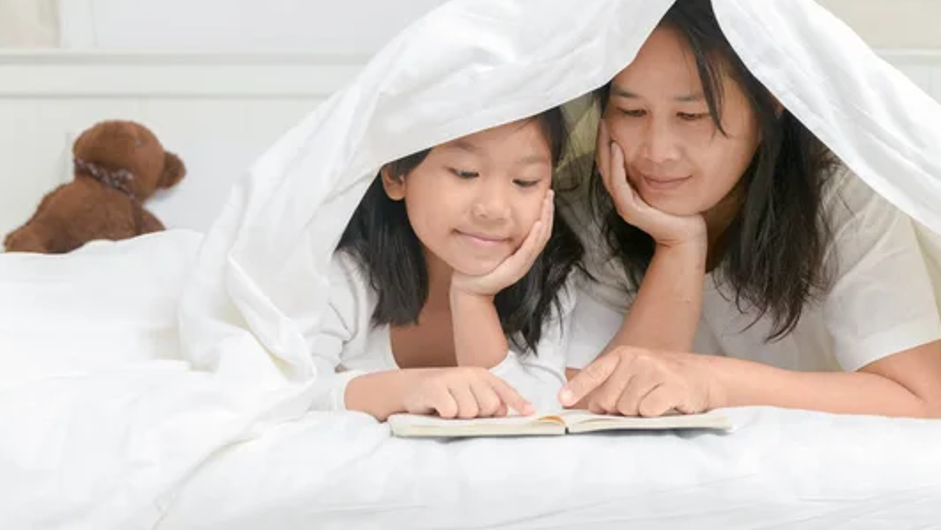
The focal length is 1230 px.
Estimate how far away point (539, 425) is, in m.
1.054
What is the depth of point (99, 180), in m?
2.176
